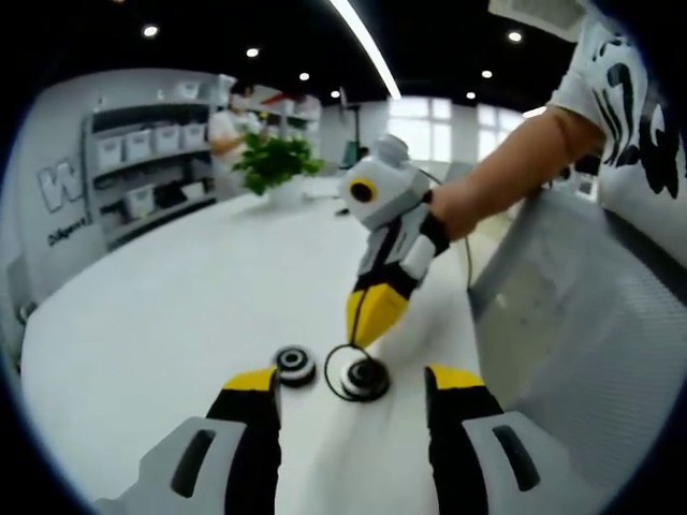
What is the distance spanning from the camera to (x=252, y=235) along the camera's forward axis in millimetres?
581

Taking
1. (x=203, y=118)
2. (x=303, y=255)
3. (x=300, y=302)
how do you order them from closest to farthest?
(x=300, y=302) → (x=303, y=255) → (x=203, y=118)

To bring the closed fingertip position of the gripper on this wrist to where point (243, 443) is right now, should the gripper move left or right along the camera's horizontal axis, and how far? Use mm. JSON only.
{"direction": "left", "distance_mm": 36}

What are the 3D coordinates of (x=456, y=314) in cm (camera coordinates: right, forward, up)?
(14.4, 27.5, -6.9)

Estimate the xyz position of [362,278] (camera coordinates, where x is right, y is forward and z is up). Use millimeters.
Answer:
(12, 209, -14)

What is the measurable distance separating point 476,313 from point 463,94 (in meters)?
5.64

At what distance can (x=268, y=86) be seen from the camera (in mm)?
3034

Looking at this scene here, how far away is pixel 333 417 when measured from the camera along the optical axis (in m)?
0.16

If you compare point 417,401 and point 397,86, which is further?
point 397,86

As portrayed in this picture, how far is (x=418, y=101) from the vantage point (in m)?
4.08

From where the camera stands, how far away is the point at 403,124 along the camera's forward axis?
4419 mm

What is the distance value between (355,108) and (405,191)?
7.272ft

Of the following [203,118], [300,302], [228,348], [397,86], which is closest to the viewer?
[228,348]

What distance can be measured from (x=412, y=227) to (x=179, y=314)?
34.2 cm

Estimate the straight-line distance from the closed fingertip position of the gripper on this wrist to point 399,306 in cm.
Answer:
6.5

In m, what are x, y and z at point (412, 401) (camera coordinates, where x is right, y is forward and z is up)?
(0.057, 0.170, -0.123)

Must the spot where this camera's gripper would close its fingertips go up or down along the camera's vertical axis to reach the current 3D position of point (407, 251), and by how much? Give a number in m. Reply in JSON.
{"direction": "up", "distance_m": 0.068}

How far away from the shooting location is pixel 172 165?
1878 millimetres

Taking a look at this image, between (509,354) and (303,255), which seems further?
(303,255)

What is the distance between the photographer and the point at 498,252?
0.29m

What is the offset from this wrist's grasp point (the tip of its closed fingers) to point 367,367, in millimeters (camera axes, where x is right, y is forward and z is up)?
(13, 72, -34)

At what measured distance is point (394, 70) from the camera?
11.283 ft

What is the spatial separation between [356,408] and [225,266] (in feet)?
1.24

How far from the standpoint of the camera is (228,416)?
0.197 feet

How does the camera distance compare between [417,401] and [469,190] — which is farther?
[469,190]

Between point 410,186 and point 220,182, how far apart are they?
7.786 feet

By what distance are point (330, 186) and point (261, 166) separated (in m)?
0.71
